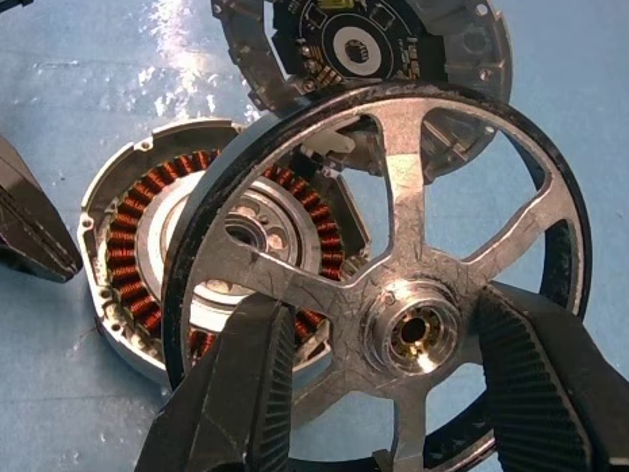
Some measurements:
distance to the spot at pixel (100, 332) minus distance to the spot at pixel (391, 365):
9.0 cm.
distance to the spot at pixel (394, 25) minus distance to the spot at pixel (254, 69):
-3.9 cm.
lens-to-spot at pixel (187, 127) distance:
19.2 cm.
